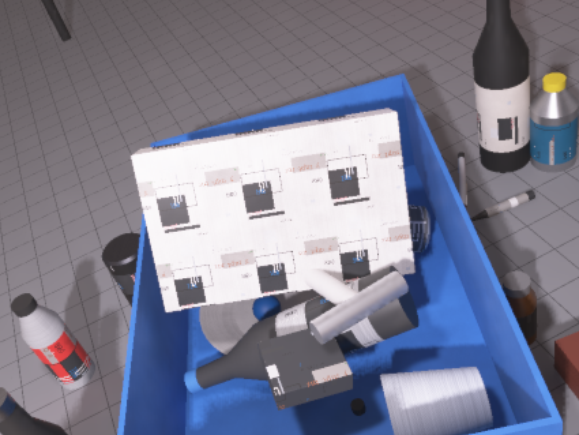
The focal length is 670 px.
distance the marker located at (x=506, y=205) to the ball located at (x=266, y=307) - 379 mm.
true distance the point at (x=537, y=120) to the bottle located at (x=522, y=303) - 332 mm.
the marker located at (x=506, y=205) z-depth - 976 mm.
